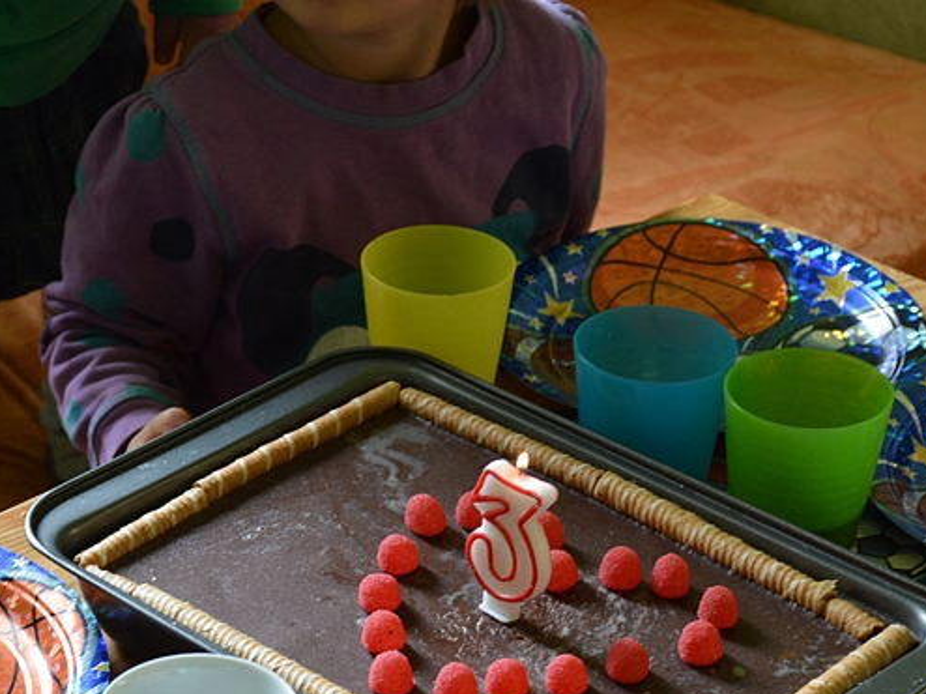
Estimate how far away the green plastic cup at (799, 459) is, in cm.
90.7
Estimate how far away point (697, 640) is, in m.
0.77
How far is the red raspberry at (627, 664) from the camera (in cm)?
76.7
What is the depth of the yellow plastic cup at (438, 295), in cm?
101.6
